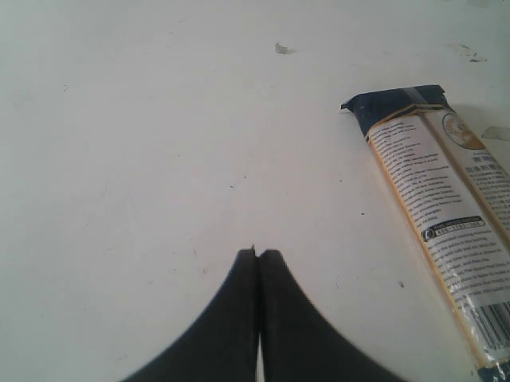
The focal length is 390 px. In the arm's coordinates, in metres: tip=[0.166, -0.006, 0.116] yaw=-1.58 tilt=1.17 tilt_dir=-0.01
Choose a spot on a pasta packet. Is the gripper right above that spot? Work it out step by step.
Pasta packet: pixel (438, 199)
Spot straight below the gripper: below the image
Offset right in the image ≈ 0.123 m
Offset up in the image ≈ 0.118 m
Image right, in the arm's axes = (cos(yaw), sin(yaw)) = (cos(-1.58), sin(-1.58)) = (-0.009, -1.000)
Image up, in the arm's axes = (-sin(yaw), cos(yaw)) = (1.000, -0.009)
Move = offset right × image right + offset up × image up = 0.123 × (-0.009, -1.000) + 0.118 × (1.000, -0.009) = (0.117, -0.124) m
Target = tip + move = (0.166, -0.006) + (0.117, -0.124) = (0.283, -0.130) m
Length of the move = √(0.117² + (-0.124)²) = 0.170 m
Lined up (within 0.02 m)? 0.170 ≥ 0.02, so no
